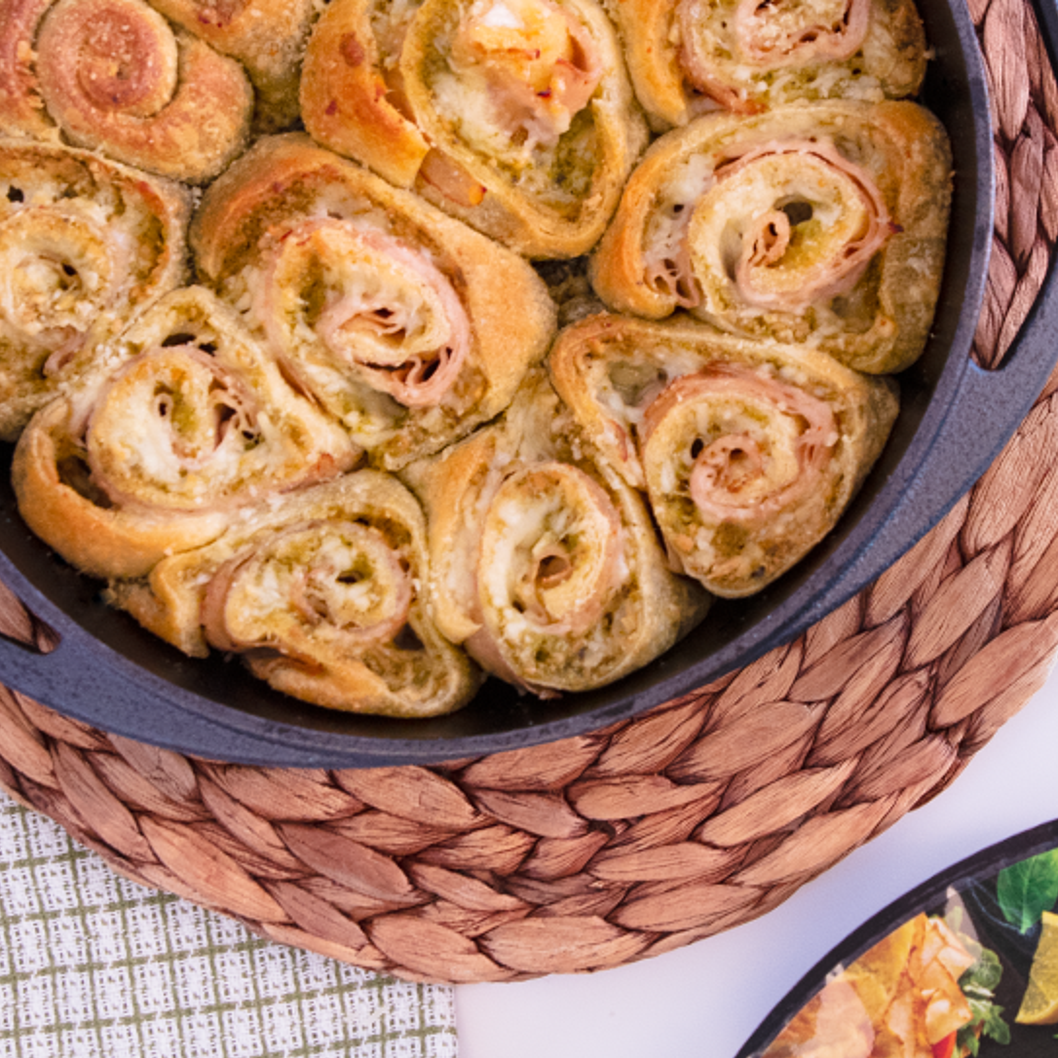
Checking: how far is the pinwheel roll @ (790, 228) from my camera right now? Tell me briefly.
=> Roughly 15.9 inches.
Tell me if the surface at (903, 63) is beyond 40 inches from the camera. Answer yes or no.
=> no
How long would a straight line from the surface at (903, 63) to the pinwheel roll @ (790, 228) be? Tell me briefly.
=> Around 2.0 inches, point to point.
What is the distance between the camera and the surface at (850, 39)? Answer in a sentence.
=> It's roughly 16.2 inches from the lens.
